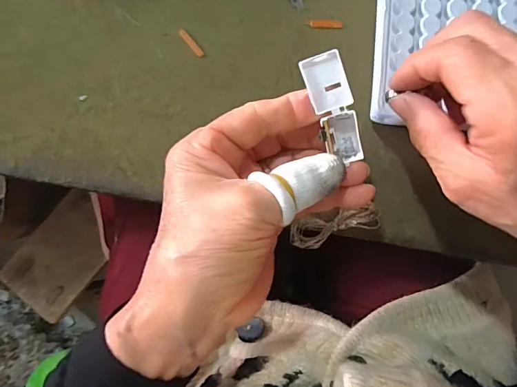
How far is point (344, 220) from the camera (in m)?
0.244
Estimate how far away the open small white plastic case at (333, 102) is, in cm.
20.8
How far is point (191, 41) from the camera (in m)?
0.266
